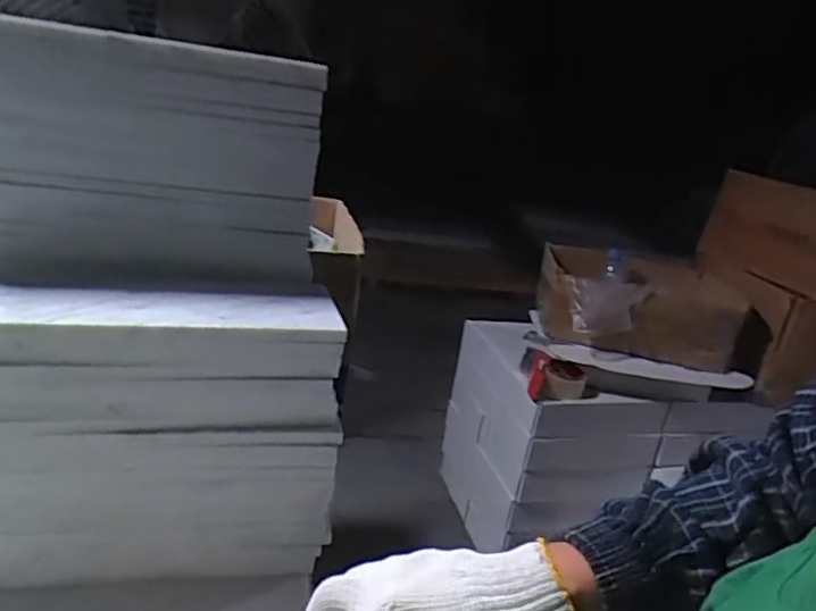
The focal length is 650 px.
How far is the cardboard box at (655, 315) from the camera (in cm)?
154.5
